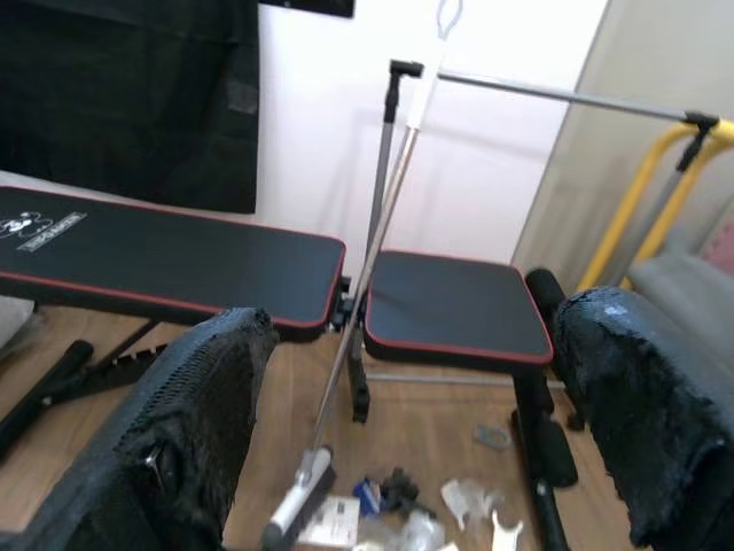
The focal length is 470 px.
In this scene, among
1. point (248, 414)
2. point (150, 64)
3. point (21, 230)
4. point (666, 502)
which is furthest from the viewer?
point (150, 64)

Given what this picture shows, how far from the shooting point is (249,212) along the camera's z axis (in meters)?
1.22

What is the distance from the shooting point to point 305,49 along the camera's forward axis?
1065 mm

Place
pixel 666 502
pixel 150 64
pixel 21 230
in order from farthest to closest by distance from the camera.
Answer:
pixel 150 64, pixel 21 230, pixel 666 502

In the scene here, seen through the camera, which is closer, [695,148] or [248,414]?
[248,414]

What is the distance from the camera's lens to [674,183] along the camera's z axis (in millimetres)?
1071

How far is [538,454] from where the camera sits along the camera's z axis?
0.89 meters

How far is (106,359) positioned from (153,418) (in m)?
1.10

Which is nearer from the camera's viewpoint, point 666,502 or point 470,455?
point 666,502

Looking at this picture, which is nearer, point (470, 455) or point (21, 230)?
point (21, 230)

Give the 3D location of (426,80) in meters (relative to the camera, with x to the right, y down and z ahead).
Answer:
(0.096, -0.310, 0.758)

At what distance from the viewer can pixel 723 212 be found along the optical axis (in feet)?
4.23

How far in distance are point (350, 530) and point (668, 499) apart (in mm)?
916

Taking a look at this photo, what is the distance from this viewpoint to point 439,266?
3.037 feet

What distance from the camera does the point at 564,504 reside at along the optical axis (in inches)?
41.13

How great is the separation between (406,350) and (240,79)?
0.73 meters

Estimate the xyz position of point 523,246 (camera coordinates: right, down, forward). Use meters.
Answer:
(0.477, -0.073, 1.414)

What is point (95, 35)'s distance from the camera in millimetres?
990

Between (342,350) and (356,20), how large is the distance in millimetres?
732

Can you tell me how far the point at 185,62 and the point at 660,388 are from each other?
1155 millimetres

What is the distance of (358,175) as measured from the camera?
1.24 metres

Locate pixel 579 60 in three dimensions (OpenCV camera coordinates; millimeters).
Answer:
(507, -501, 1101)

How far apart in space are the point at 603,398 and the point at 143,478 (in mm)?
76
